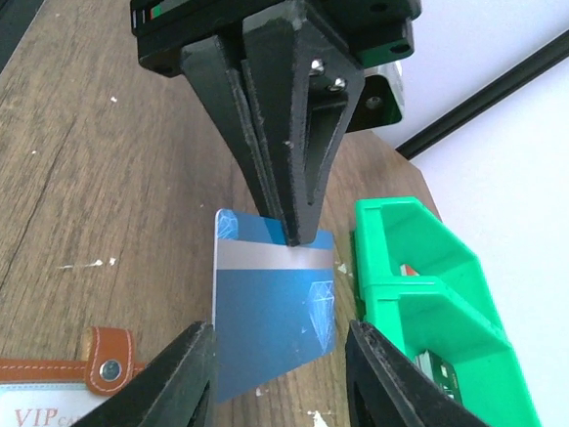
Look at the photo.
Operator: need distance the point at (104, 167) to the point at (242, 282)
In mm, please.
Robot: 184 mm
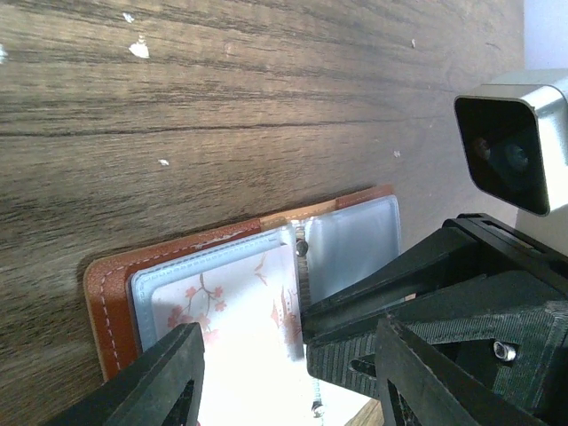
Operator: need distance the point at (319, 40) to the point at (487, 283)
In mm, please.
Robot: 118 mm
